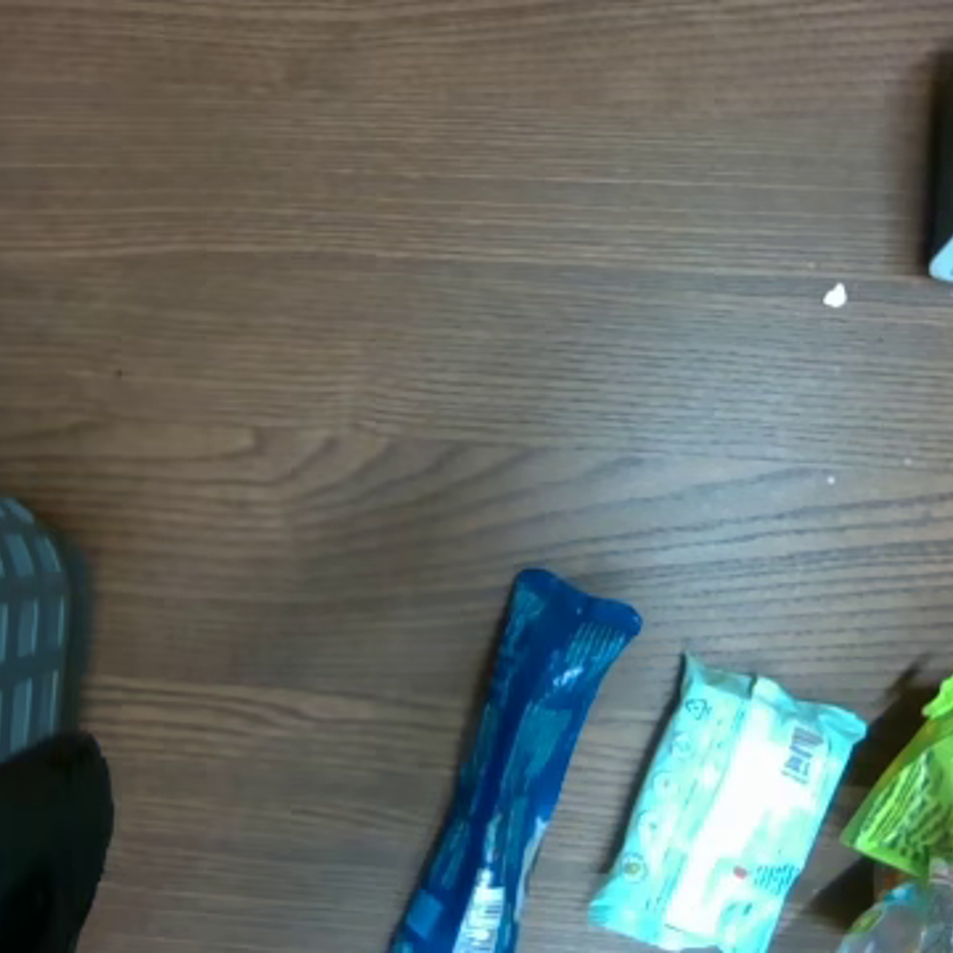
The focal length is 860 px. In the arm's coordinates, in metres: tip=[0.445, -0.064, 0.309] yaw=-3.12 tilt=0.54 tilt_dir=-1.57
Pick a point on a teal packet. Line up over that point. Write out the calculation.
Teal packet: pixel (753, 750)
Going straight down, the gripper lands at: (537, 610)
Gap right in the image: about 0.095 m
Gap up in the image: about -0.059 m
Image right, in the arm's axes = (cos(yaw), sin(yaw)) = (cos(-3.12), sin(-3.12)) = (-1.000, -0.022)
Image up, in the arm's axes = (-sin(yaw), cos(yaw)) = (0.022, -1.000)
Move = gap right * image right + gap up * image up = 0.095 * (-1.000, -0.022) + (-0.059) * (0.022, -1.000) = (-0.096, 0.057) m
New position = tip + move = (0.445, -0.064) + (-0.096, 0.057) = (0.349, -0.007) m
Length of the move = sqrt((-0.096)^2 + 0.057^2) = 0.112 m
Lined up before moving (within 0.02 m)? 0.112 >= 0.02, so no
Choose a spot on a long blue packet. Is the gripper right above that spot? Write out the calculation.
Long blue packet: pixel (573, 631)
Going straight down, the gripper lands at: (537, 610)
Gap right in the image: about 0.016 m
Gap up in the image: about -0.008 m
Image right, in the arm's axes = (cos(yaw), sin(yaw)) = (cos(-3.12), sin(-3.12)) = (-1.000, -0.022)
Image up, in the arm's axes = (-sin(yaw), cos(yaw)) = (0.022, -1.000)
Move = gap right * image right + gap up * image up = 0.016 * (-1.000, -0.022) + (-0.008) * (0.022, -1.000) = (-0.016, 0.008) m
New position = tip + move = (0.445, -0.064) + (-0.016, 0.008) = (0.429, -0.056) m
Length of the move = sqrt((-0.016)^2 + 0.008^2) = 0.018 m
Lined up (within 0.02 m)? 0.018 < 0.02, so yes
